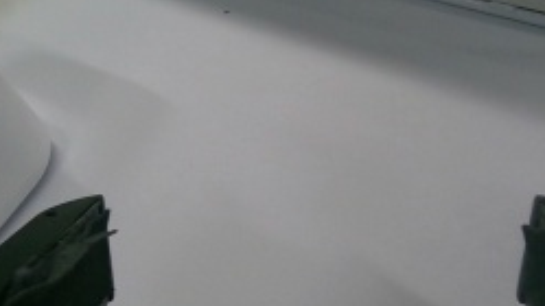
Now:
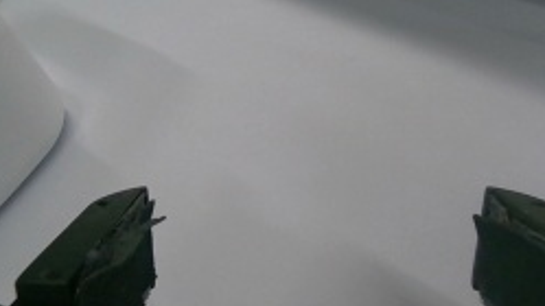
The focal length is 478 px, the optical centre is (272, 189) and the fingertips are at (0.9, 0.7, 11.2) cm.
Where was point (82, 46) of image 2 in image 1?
[67, 82]
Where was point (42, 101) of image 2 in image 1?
[29, 136]
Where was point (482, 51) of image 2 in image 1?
[441, 68]
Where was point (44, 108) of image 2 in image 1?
[31, 142]
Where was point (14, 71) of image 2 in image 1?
[1, 109]
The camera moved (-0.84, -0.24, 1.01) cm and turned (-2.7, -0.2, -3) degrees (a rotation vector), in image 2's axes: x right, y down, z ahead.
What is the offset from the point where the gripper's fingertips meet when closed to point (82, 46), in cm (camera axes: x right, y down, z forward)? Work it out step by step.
Match in image 1: (67, 82)
Lens distortion: small
With the camera's turn undone = (67, 82) rotated by (2.7, 0.2, 3) degrees = (73, 48)
Parallax in x = 73 - 82 = -9 px, too small to triangulate
Estimated depth ≈ 21.8 cm
Right of the camera ≈ -8.8 cm
Down from the camera ≈ -6.6 cm
From the fingertips = (right, down, depth) - fingertips = (-8.8, -6.6, 21.8) - (0.9, 0.7, 11.2) = (-9.7, -7.3, 10.6) cm
Between the fingers? no
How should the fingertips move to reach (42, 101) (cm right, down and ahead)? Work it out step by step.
Match in image 1: (29, 136)
Lens distortion: small
With the camera's turn undone = (29, 136) rotated by (2.7, 0.2, 3) degrees = (33, 100)
Parallax in x = 33 - 42 = -9 px, too small to triangulate
Estimated depth ≈ 17.4 cm
Right of the camera = (x - centre x) * depth / focal length = (42 - 272) * 17.4 / 478 = -8.4 cm
Down from the camera = (y - centre y) * depth / focal length = (101 - 189) * 17.4 / 478 = -3.2 cm
From the fingertips = (right, down, depth) - fingertips = (-8.4, -3.2, 17.4) - (0.9, 0.7, 11.2) = (-9.3, -3.9, 6.2) cm
Between the fingers? no
